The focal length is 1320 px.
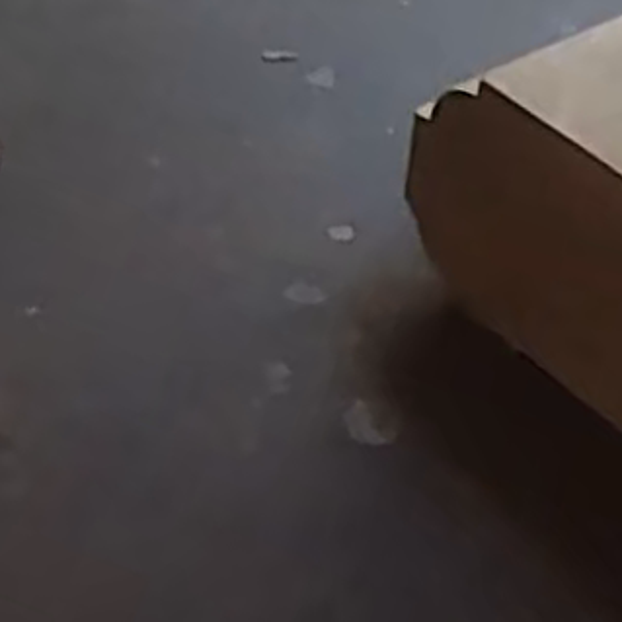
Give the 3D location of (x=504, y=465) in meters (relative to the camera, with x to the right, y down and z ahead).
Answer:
(0.024, 0.019, 0.168)

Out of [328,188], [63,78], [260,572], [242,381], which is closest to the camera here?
[260,572]

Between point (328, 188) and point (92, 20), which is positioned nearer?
point (328, 188)

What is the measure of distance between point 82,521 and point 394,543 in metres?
0.04

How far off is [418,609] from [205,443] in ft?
0.11

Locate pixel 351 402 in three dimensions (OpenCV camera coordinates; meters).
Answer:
(0.005, 0.012, 0.174)

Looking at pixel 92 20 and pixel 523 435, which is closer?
pixel 523 435

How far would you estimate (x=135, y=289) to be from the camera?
19.0 centimetres

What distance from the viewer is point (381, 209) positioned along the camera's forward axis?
0.20 meters

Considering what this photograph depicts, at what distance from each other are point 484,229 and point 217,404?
4.3 centimetres

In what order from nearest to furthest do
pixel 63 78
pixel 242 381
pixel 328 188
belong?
pixel 242 381 → pixel 328 188 → pixel 63 78

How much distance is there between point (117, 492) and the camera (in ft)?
0.54

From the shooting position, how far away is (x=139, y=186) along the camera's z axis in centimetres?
20.8

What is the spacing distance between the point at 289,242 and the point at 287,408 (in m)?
0.04

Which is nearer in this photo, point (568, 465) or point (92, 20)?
point (568, 465)

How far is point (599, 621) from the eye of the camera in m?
0.15

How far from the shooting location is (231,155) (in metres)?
0.21

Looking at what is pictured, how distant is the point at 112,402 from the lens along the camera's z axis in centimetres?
17.4

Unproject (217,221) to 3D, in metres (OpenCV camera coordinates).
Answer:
(-0.014, -0.014, 0.202)

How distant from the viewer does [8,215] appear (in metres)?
0.20

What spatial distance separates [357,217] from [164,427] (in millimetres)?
51

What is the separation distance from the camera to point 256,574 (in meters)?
0.15

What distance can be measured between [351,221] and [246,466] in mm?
51
